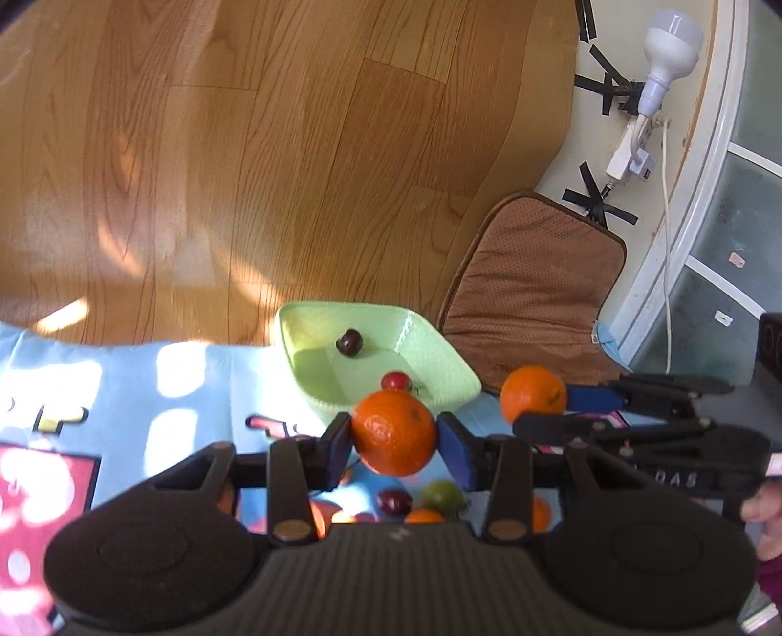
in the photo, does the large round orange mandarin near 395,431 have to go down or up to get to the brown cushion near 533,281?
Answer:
up
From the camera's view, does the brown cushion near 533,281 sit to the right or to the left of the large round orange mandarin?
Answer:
right
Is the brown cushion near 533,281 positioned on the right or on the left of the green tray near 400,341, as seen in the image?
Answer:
right
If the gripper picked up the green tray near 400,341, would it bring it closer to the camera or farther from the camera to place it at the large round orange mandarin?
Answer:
closer
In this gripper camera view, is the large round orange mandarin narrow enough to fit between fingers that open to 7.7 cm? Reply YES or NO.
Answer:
YES
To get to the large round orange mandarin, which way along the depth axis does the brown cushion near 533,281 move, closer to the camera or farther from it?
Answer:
closer
